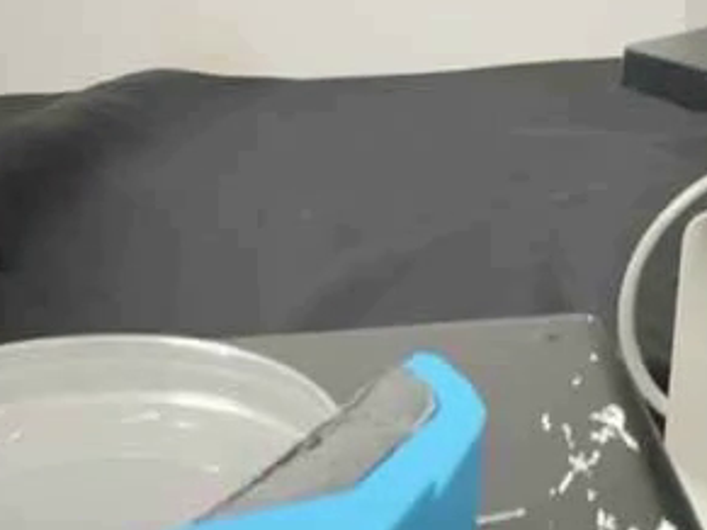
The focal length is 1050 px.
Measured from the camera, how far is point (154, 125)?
85.2cm

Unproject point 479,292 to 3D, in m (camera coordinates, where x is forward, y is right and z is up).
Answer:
(0.544, 0.066, -0.015)

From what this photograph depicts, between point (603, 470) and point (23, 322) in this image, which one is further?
point (23, 322)

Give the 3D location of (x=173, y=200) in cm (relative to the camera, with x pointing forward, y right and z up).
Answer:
(70.5, -11.7, 4.2)

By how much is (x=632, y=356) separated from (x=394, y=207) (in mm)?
279

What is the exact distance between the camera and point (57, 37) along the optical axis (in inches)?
38.81

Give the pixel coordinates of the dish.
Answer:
(44,470)

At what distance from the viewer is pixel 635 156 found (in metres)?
0.698

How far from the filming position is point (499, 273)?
22.11 inches

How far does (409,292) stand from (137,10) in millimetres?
525

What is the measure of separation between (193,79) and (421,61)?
0.201 metres

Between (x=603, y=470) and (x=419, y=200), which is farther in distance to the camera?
(x=419, y=200)

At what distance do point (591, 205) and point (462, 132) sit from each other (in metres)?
0.180

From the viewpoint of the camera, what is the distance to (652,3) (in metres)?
0.896

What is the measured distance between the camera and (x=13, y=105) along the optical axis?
0.980 m

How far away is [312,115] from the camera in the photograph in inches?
33.84

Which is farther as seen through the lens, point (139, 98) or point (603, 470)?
point (139, 98)

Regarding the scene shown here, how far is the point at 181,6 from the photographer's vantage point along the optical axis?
3.138ft
